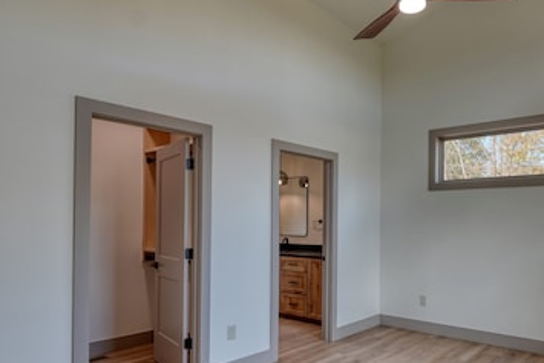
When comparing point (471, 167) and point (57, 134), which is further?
point (471, 167)

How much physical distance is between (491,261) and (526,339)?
2.87ft

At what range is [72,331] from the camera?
2.84 metres

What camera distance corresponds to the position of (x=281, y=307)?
5874 millimetres

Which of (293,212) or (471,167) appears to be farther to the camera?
(293,212)

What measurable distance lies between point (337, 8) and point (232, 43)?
5.16 feet

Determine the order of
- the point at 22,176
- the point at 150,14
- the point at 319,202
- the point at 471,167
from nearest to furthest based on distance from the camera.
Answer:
the point at 22,176 → the point at 150,14 → the point at 471,167 → the point at 319,202

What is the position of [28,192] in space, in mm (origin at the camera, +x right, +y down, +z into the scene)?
(-1393, 85, 2769)

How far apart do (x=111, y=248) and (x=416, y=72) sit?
4.06 metres

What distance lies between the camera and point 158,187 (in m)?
4.22

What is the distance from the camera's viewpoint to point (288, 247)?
6.39 m

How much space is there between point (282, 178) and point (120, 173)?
275 cm

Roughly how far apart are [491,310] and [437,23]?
3.41 metres

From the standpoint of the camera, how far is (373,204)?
518 cm

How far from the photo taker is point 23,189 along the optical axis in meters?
2.75

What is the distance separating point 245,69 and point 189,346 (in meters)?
2.45

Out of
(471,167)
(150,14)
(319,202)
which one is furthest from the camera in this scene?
(319,202)

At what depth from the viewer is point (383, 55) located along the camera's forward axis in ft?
18.0

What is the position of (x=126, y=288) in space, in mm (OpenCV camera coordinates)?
(-1503, 1175, 4721)

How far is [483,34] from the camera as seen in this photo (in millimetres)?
4421

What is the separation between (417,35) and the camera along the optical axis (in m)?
5.08

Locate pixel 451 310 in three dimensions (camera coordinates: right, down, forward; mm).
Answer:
(2092, 1499, 4403)

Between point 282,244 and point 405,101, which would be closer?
point 405,101
